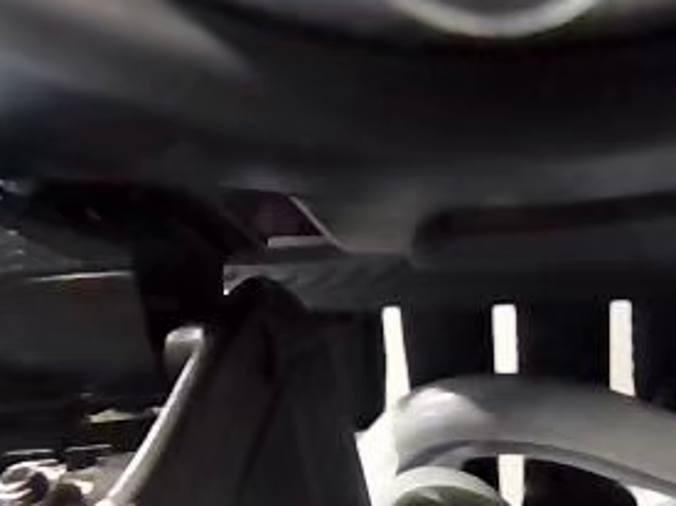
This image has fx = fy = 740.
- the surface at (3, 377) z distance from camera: 6.0 centimetres
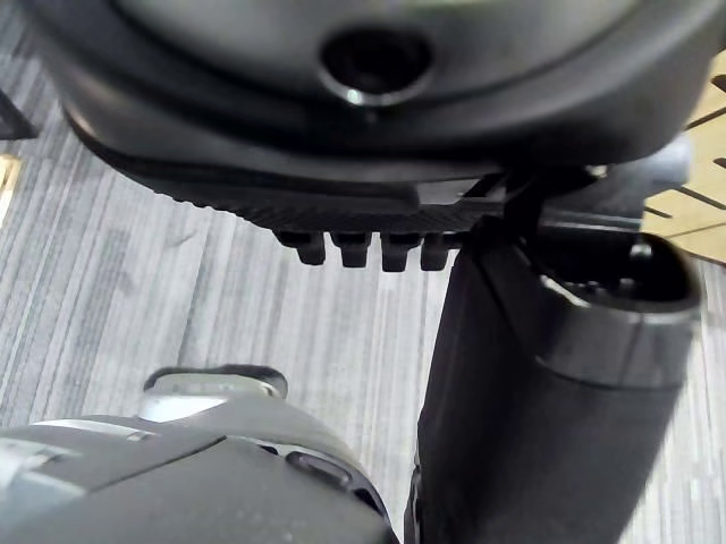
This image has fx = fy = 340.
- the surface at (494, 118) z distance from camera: 4.5 centimetres
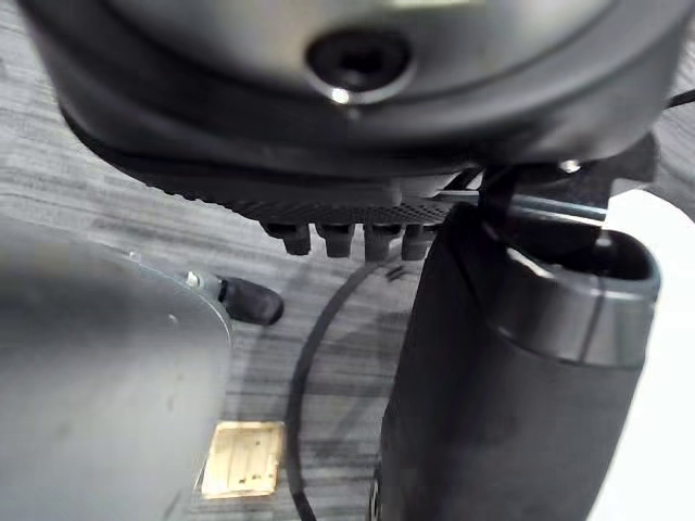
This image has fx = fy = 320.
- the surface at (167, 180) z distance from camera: 6.5 centimetres
